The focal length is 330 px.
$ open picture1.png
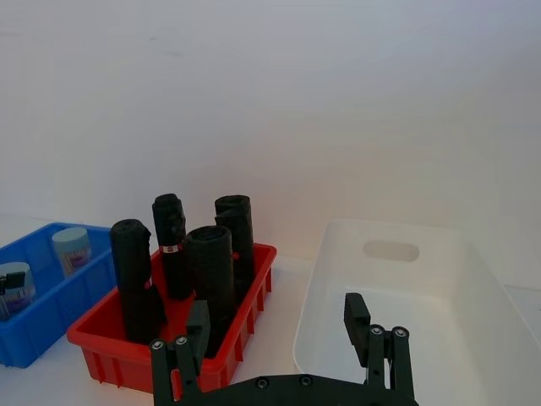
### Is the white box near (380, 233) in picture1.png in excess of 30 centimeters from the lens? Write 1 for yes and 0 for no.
1

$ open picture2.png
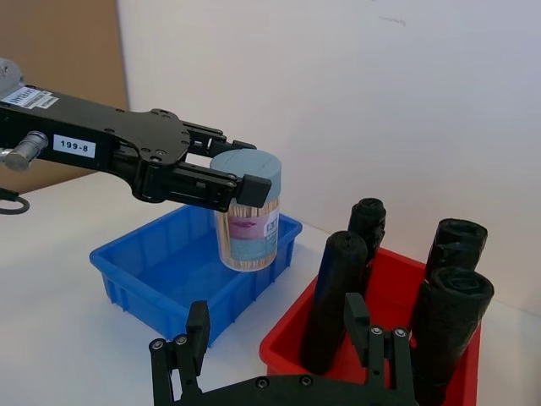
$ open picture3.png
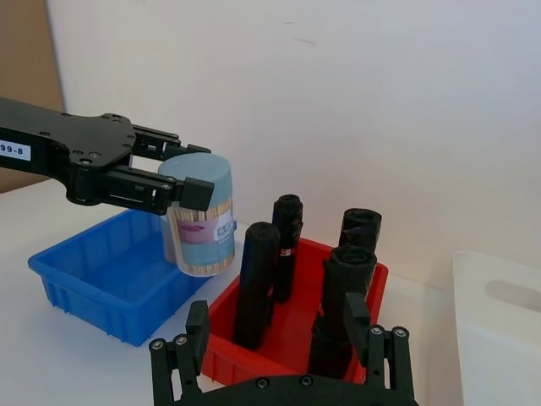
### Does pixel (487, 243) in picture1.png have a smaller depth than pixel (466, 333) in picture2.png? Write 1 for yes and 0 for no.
0

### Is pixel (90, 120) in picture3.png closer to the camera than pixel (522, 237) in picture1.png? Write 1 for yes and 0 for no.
1

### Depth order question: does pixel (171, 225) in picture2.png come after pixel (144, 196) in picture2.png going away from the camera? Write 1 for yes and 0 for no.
1

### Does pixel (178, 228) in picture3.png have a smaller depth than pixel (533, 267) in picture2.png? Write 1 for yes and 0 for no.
1

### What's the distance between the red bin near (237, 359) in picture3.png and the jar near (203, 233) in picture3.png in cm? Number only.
16.5

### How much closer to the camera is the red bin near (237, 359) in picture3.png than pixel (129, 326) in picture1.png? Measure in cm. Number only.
8.1

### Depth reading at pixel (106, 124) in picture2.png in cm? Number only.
18.7

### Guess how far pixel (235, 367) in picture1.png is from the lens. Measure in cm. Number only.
38.8

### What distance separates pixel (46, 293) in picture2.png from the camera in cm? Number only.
44.0

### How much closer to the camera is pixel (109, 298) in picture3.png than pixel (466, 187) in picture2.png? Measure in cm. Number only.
9.0

